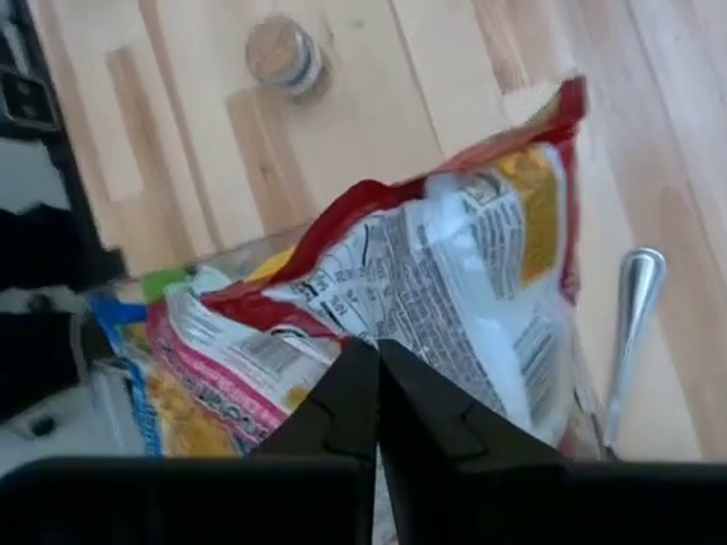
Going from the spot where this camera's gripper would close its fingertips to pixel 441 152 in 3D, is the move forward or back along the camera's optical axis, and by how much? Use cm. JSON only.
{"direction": "forward", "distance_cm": 20.9}

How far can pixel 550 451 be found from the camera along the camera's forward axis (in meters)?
0.06

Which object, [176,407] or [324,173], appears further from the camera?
[324,173]

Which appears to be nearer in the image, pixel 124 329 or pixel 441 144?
pixel 124 329

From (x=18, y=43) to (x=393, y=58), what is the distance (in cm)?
31.3

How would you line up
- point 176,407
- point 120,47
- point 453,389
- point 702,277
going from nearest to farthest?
1. point 453,389
2. point 176,407
3. point 702,277
4. point 120,47

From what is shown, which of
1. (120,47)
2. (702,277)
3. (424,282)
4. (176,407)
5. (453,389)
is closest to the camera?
(453,389)

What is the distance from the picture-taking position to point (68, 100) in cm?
38.6

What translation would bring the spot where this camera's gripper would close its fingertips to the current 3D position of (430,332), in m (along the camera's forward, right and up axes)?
(0.009, 0.012, 0.005)

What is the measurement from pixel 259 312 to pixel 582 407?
0.841 feet

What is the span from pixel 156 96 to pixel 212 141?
61 mm

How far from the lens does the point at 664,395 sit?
0.977ft

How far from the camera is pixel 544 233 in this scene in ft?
0.42

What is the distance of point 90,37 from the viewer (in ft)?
1.23

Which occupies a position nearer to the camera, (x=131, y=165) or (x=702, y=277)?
(x=702, y=277)

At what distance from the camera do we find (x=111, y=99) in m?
0.38

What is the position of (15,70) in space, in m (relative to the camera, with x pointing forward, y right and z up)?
(0.358, -0.264, 0.154)

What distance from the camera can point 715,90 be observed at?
0.920 feet

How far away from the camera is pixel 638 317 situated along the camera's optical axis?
297 millimetres

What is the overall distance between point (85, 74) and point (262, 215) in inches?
7.57

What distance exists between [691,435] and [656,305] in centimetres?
7.8

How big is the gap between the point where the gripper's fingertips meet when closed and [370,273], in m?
0.02

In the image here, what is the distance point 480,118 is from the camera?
311 millimetres

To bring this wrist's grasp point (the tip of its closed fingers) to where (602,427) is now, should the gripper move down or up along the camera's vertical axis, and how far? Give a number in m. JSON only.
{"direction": "down", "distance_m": 0.075}

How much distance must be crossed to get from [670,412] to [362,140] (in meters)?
0.25

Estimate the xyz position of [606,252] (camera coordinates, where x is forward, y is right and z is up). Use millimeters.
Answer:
(299, 143, 12)

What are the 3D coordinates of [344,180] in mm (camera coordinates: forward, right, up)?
(335, -13, 62)
